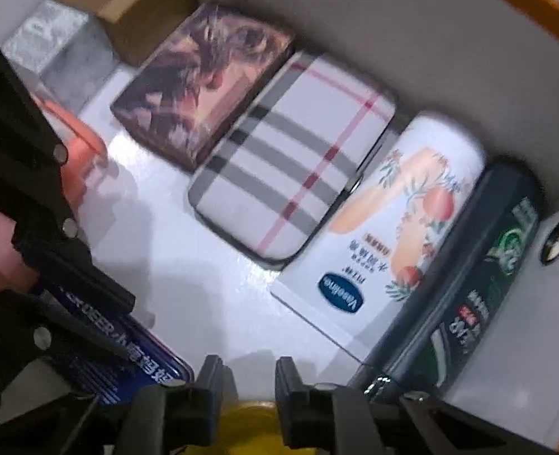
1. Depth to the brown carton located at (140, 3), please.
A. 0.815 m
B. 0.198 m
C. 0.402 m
B
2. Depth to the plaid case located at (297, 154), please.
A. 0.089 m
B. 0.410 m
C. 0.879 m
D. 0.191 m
D
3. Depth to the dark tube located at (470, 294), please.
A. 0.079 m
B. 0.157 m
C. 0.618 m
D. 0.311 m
B
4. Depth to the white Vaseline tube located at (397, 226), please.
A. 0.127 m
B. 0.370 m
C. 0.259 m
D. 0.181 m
D
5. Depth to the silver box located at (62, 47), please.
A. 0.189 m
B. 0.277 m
A
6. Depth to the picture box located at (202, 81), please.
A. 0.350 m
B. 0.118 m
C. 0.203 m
C
